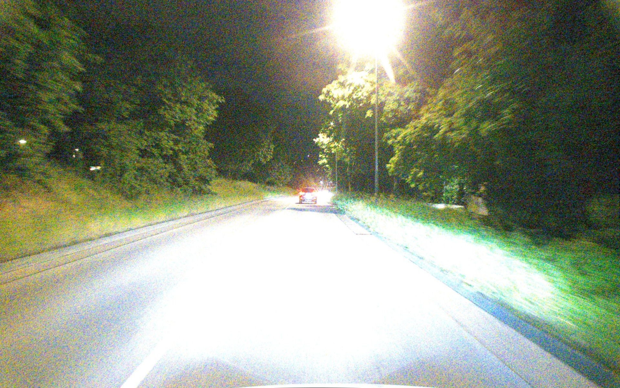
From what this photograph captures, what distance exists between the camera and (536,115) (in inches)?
297

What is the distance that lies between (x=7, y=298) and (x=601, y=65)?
315 inches

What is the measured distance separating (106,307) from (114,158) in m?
16.5

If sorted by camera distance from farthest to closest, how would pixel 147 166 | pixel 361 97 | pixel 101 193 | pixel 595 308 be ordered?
pixel 361 97
pixel 147 166
pixel 101 193
pixel 595 308

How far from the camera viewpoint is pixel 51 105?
44.3 feet

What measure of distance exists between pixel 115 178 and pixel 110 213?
6844 millimetres

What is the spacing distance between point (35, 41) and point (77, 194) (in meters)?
7.53

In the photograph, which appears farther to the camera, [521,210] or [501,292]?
[521,210]

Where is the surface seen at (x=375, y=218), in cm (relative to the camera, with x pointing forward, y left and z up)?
(1861, -216, -94)

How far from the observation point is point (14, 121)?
1186 cm

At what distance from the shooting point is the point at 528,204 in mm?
14359

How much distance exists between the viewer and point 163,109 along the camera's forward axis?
77.6 feet

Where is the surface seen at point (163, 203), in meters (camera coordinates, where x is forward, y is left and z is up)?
(20.43, 5.93, -0.47)

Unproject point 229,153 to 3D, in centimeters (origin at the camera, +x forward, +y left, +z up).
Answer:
(5237, 856, 363)

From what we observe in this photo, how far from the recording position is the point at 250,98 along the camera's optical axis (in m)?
55.8

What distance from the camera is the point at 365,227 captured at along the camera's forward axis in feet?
66.9

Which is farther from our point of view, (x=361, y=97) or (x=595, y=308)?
(x=361, y=97)

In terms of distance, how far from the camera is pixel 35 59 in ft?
38.1

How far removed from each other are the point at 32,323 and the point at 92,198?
13.3m

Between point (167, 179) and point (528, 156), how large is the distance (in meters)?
22.3

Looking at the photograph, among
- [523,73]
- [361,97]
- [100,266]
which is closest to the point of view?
[523,73]

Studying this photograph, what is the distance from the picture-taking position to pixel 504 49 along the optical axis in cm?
926

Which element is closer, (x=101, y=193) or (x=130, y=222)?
(x=130, y=222)
